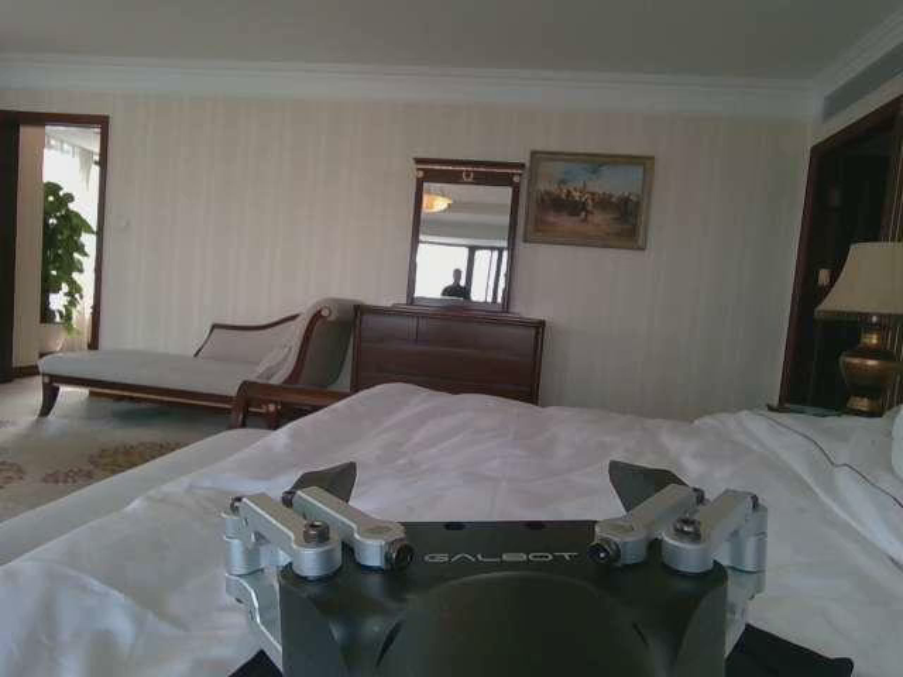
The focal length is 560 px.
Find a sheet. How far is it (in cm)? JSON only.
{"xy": [127, 598], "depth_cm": 48.6}
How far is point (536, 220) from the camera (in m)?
3.552
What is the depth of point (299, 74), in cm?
366.2
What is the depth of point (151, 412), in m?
3.531
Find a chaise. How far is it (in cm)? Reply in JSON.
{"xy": [299, 349], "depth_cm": 306.4}
